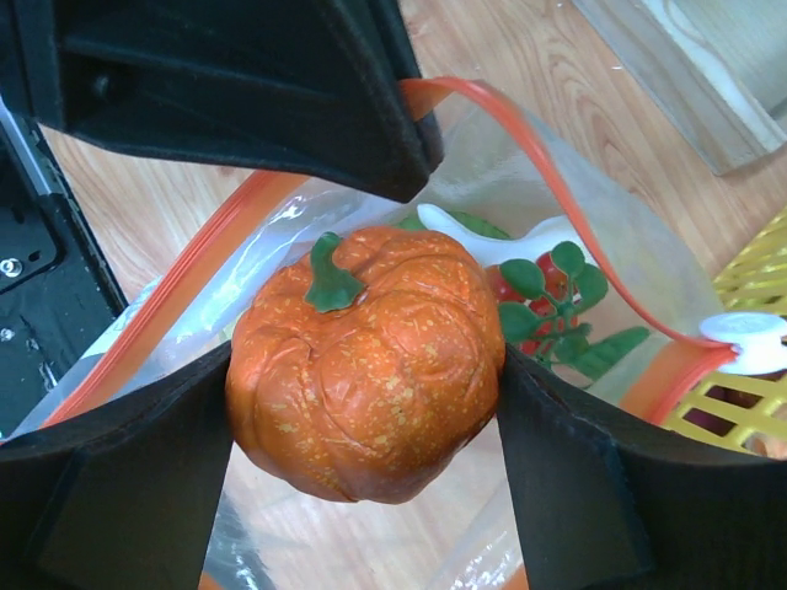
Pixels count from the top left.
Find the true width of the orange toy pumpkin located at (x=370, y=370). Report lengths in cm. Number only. 6.5
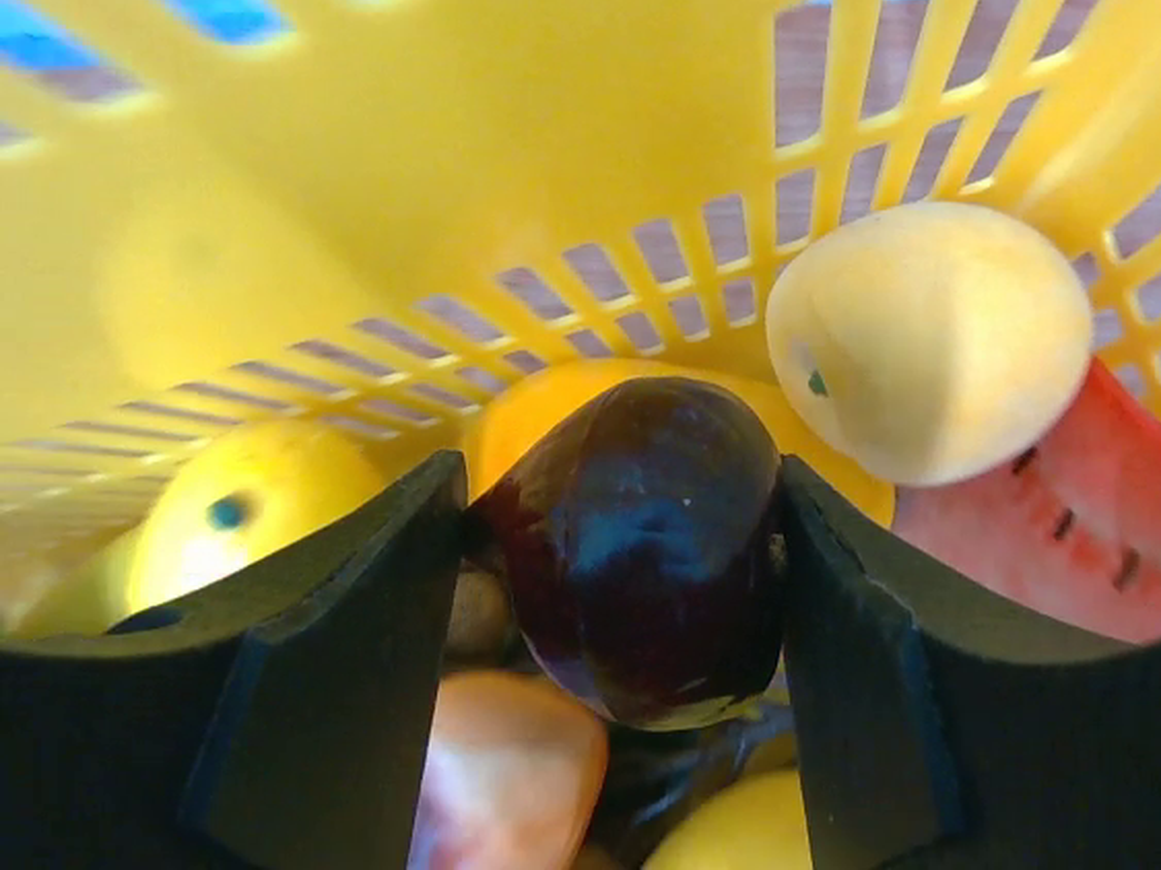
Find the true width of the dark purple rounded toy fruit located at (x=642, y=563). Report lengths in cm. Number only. 4.4
